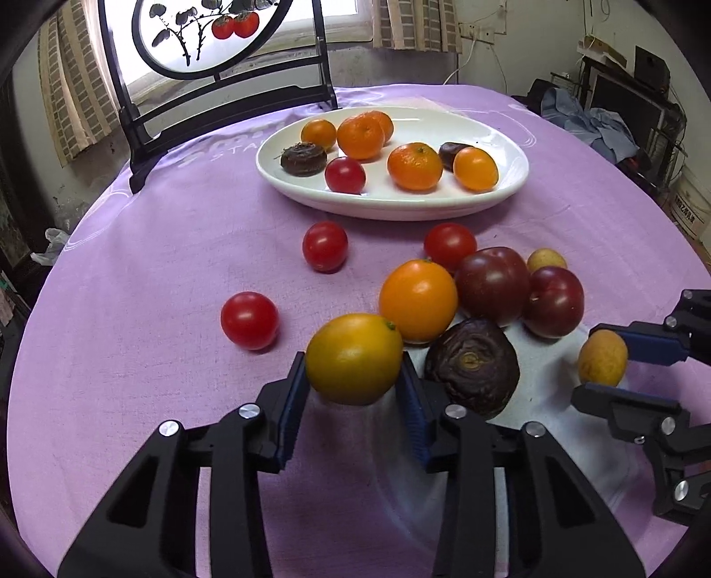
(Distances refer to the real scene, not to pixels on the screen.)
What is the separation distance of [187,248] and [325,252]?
12.8cm

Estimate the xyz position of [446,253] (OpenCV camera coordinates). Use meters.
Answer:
(0.052, -0.022, 0.142)

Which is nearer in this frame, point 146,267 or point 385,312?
point 385,312

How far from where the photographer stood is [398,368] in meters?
0.10

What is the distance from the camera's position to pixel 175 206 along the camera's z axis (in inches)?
9.39

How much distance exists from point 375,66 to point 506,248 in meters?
1.07

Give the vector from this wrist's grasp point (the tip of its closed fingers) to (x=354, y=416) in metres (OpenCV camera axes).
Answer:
(0.002, 0.020, -0.017)

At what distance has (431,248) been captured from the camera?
14.8 cm

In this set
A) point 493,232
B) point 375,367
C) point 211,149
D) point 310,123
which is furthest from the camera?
point 211,149

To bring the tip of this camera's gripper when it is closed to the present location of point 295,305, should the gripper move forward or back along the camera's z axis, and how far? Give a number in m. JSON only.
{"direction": "forward", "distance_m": 0.022}

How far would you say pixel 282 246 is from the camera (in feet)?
0.60

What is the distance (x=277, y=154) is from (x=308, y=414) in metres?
0.23

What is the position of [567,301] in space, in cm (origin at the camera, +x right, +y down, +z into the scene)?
(10.7, 0.4, 10.4)

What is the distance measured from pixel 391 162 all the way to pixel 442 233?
0.08 meters

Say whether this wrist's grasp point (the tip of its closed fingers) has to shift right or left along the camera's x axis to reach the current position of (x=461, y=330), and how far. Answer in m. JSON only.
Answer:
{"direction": "right", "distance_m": 0.049}

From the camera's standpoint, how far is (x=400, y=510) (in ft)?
0.28

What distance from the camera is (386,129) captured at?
250mm

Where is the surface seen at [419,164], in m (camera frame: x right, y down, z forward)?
(0.050, -0.094, 0.181)

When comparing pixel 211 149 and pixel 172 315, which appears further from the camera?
pixel 211 149

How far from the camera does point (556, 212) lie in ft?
0.63

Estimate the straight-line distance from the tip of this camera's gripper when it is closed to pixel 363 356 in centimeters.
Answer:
3.7

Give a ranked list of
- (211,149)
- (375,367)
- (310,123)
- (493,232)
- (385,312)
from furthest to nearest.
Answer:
1. (211,149)
2. (310,123)
3. (493,232)
4. (385,312)
5. (375,367)

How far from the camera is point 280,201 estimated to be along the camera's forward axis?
0.22 meters

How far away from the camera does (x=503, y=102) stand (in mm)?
398

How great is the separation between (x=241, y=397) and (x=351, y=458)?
61 millimetres

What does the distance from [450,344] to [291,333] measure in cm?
8.1
